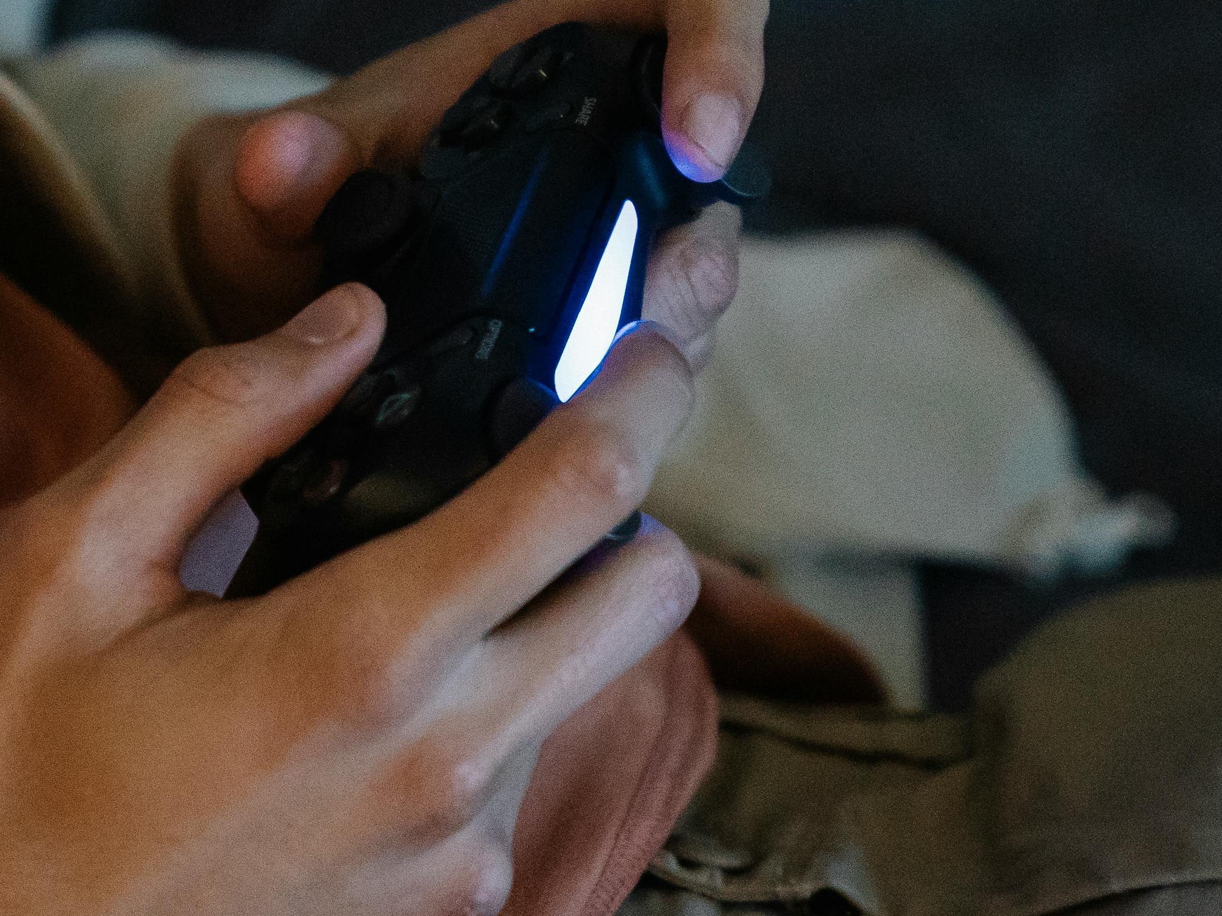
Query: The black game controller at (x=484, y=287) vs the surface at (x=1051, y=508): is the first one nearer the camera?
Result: Yes
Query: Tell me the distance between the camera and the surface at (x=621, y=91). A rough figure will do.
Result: 828 millimeters
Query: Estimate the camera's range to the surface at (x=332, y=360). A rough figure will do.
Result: 758 millimeters
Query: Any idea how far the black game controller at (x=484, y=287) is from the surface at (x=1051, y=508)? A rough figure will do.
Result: 354 millimeters
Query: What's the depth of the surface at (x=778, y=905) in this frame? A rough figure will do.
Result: 862 millimeters
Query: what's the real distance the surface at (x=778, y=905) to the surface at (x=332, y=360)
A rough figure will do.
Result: 189 millimeters
